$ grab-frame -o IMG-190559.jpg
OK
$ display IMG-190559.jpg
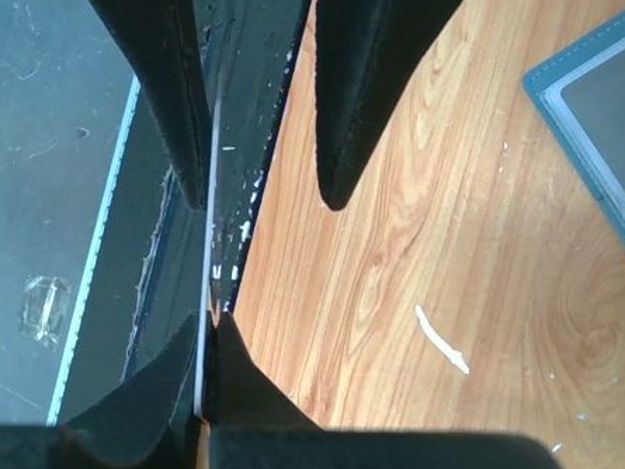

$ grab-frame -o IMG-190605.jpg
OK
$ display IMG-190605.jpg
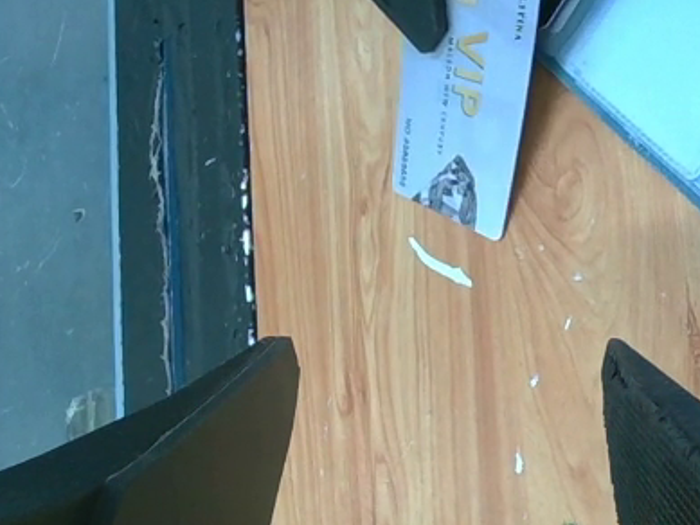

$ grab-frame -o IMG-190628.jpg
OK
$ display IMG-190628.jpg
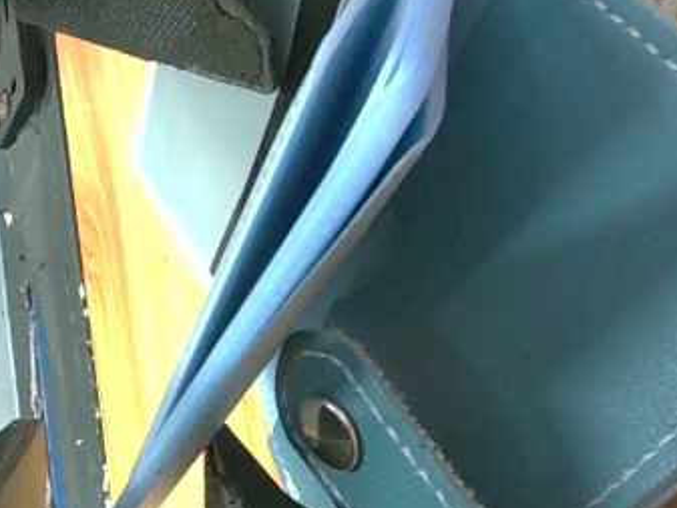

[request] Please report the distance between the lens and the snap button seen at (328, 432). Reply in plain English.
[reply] Estimated at 10.5 cm.
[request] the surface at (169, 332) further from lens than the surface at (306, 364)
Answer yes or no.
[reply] Yes.
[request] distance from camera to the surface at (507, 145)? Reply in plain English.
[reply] That's 11.0 cm.
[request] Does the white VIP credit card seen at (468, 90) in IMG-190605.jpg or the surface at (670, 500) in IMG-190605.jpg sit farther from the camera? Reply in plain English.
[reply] Farther: the white VIP credit card seen at (468, 90) in IMG-190605.jpg
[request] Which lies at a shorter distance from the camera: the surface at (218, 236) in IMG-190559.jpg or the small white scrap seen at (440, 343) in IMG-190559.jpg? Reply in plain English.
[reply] I'd say the small white scrap seen at (440, 343) in IMG-190559.jpg.
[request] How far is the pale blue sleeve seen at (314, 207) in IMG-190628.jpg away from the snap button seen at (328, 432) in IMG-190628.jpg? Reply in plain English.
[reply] approx 2.8 cm
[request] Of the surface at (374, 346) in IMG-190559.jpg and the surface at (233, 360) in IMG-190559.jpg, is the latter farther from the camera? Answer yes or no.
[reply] No.
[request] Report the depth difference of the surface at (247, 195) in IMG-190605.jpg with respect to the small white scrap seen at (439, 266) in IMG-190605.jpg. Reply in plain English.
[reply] by 9.5 cm
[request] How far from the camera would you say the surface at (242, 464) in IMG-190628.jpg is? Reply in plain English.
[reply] Roughly 11.6 cm.
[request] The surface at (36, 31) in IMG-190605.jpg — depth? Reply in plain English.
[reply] Roughly 55.6 cm from the viewpoint.
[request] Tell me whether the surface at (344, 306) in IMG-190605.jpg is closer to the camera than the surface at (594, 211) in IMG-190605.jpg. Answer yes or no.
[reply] No.
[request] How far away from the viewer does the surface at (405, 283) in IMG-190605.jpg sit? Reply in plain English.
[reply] It's 27.5 cm away.
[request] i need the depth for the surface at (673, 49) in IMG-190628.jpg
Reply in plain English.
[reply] It's about 9.3 cm away.
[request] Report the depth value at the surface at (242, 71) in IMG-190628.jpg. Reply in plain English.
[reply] 15.8 cm or so.
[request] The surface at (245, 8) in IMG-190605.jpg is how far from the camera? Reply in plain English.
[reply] I'd say 36.5 cm.
